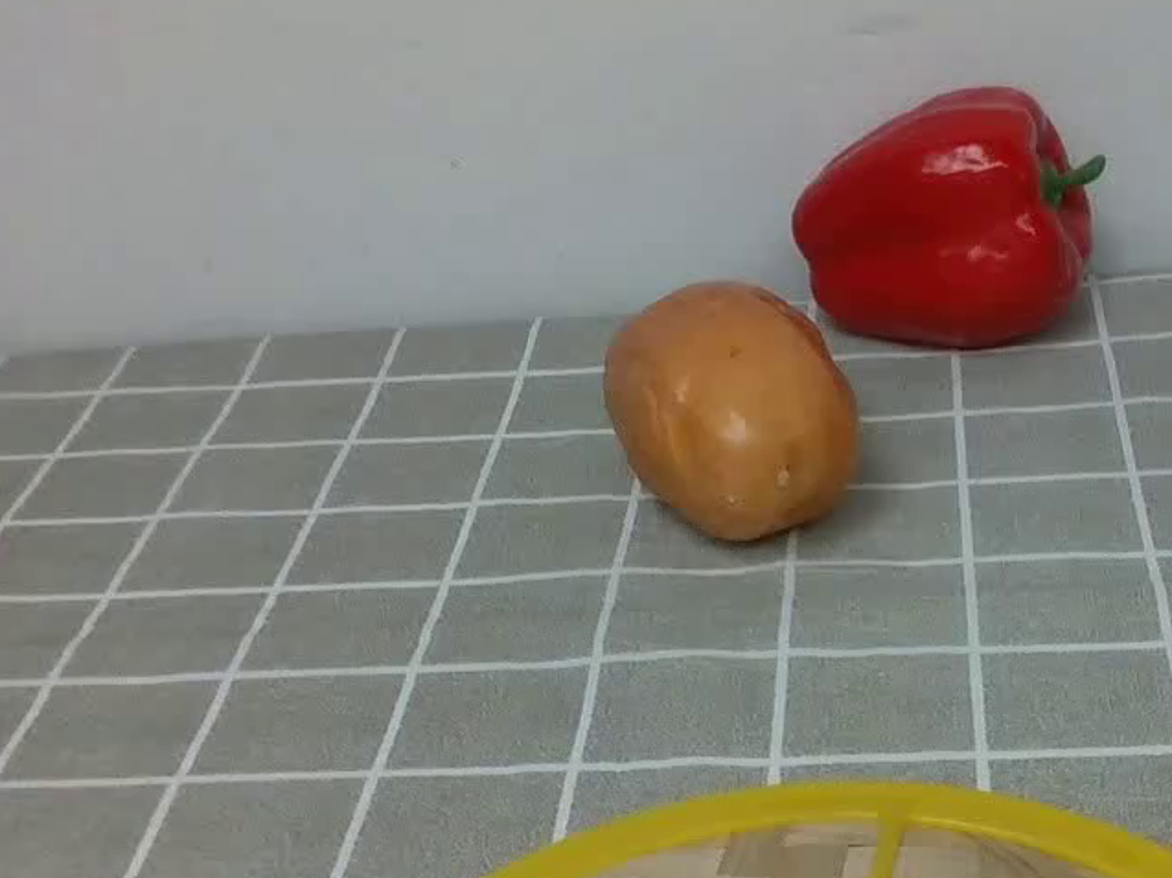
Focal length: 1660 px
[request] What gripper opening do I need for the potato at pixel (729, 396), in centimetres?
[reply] Approx. 5.5 cm
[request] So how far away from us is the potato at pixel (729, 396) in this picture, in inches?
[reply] Approx. 15.2 in
